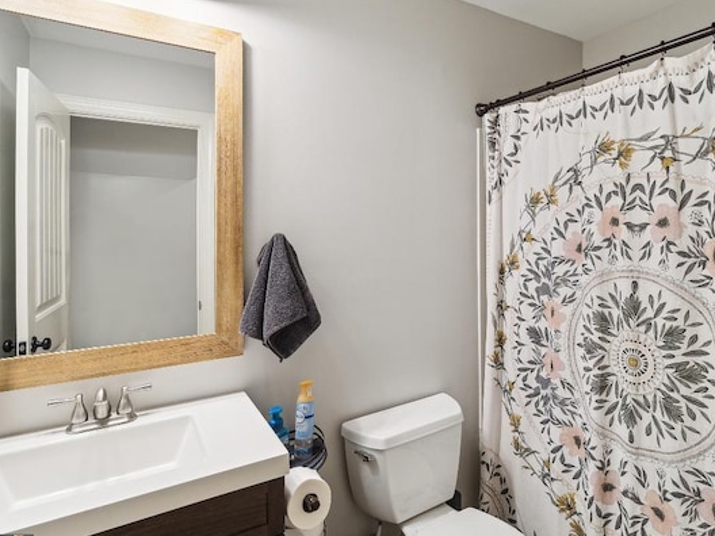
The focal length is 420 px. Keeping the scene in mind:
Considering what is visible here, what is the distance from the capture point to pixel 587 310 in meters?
1.45

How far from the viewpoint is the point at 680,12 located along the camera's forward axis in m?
1.75

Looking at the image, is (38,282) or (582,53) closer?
(38,282)

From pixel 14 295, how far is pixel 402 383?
4.18 ft

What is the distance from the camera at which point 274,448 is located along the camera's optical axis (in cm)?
102

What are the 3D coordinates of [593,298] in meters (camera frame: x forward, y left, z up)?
(1.43, -0.83, -0.11)

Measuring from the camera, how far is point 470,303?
187cm

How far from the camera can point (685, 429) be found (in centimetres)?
121

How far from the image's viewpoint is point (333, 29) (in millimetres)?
1521

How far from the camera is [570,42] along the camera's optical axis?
6.98ft

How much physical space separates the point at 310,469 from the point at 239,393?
36 centimetres

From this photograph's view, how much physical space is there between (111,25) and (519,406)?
1897 millimetres

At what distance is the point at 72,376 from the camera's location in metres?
1.19

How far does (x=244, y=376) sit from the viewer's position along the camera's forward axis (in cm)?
140

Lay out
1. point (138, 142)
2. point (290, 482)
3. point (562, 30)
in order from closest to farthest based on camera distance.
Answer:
point (290, 482)
point (138, 142)
point (562, 30)

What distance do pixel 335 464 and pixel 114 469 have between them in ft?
2.42

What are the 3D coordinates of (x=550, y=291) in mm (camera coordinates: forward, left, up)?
(1569, -740, -91)

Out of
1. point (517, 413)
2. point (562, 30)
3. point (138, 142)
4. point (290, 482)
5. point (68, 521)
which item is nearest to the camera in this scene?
point (68, 521)

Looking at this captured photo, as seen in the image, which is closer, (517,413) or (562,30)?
(517,413)

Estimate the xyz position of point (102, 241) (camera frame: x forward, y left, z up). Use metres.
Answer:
(1.25, 0.73, 0.07)

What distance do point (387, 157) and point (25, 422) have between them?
1.39m

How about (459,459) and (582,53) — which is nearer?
(459,459)

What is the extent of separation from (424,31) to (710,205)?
3.94ft
